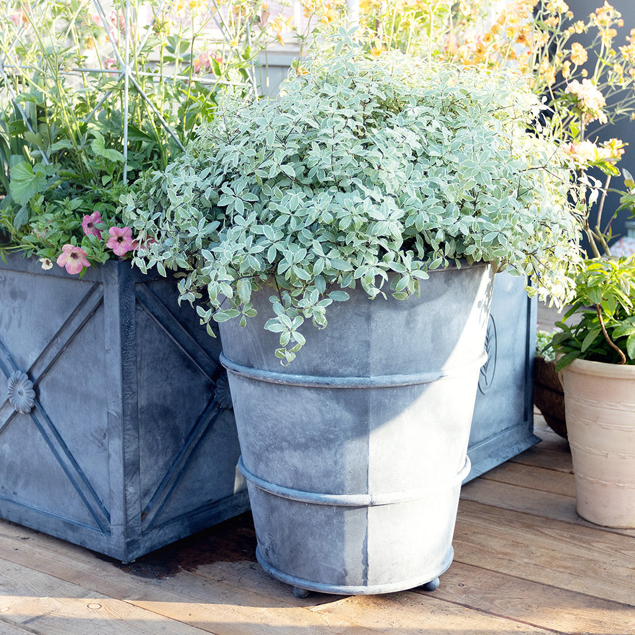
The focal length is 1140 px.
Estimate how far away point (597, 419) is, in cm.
200.2
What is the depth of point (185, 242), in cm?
172.8
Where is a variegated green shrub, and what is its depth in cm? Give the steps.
Pixel: (358, 190)
Edge pixels: (133, 226), (561, 159)
Span in pixels = sqrt((561 - 133)**2 + (226 - 159)**2) = 433 px
Physical span ~ 63.8 cm
Distance = focal length * physical span / span in pixels = 1140 * 63.8 / 433 = 168.0 cm
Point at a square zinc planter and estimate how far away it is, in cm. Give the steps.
Pixel: (506, 378)
Edge pixels: (495, 466), (518, 278)
Span in pixels = sqrt((518 - 495)**2 + (466 - 278)**2) = 189 px
Physical span ~ 39.1 cm
Distance = focal length * physical span / span in pixels = 1140 * 39.1 / 189 = 235.8 cm
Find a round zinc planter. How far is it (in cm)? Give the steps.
Pixel: (360, 435)
Edge pixels: (314, 590), (431, 272)
Span in pixels = sqrt((431 - 314)**2 + (590 - 272)**2) = 339 px
Physical span ~ 51.3 cm
Distance = focal length * physical span / span in pixels = 1140 * 51.3 / 339 = 172.5 cm
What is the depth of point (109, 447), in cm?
189.7
